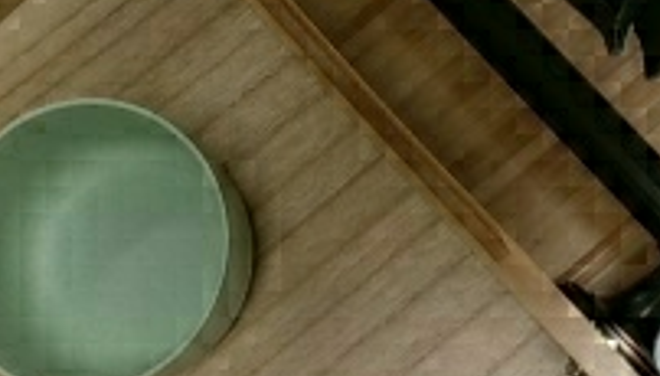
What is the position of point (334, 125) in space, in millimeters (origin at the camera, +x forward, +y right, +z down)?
(434, 2, -27)

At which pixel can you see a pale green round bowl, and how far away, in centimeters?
(96, 243), 44.4 centimeters

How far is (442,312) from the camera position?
16.34 inches

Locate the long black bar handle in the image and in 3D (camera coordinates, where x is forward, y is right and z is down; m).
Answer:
(550, 93), at (0.362, 0.080, -0.035)

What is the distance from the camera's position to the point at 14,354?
16.26 inches

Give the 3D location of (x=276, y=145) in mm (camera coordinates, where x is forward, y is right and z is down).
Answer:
(438, -23, -18)

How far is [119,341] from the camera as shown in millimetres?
436

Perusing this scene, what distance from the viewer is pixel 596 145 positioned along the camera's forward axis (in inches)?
14.01

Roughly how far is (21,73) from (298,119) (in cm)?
12.8

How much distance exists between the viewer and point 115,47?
46.0cm

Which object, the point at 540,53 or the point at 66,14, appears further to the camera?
the point at 66,14

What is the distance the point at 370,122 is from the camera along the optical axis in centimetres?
34.7

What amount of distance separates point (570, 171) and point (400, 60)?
0.089 m

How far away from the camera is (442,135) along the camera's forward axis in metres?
0.437

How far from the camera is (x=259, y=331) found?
1.409 feet

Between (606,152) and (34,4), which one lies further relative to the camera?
(34,4)

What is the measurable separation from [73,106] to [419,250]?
5.81 inches

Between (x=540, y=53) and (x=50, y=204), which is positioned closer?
(x=540, y=53)

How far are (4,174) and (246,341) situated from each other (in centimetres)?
11.8
